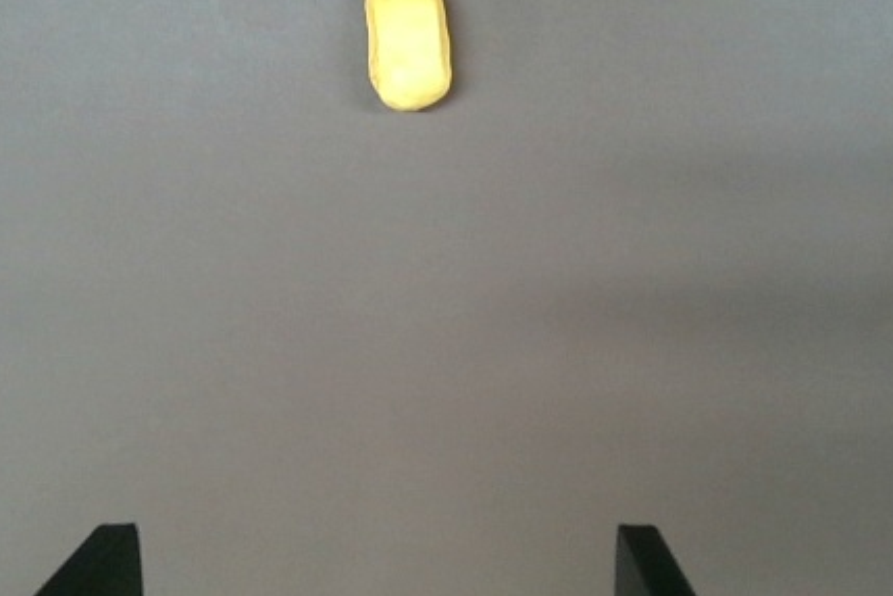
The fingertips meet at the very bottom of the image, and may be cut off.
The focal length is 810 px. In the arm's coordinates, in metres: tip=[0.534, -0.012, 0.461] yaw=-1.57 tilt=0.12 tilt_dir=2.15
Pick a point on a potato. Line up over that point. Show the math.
Potato: at (406, 40)
Where the gripper would land: (478, 262)
Offset right in the picture: about -0.042 m
Offset up in the picture: about 0.156 m
Picture right, in the arm's axes = (cos(yaw), sin(yaw)) = (cos(-1.57), sin(-1.57)) = (0.001, -1.000)
Picture up, in the arm's axes = (-sin(yaw), cos(yaw)) = (1.000, 0.001)
Move = offset right * picture right + offset up * picture up = -0.042 * (0.001, -1.000) + 0.156 * (1.000, 0.001) = (0.156, 0.042) m
Goal = tip + move = (0.534, -0.012) + (0.156, 0.042) = (0.690, 0.030) m
Length of the move = sqrt(0.156^2 + 0.042^2) = 0.162 m
Lined up before moving (within 0.02 m)? 0.162 >= 0.02, so no
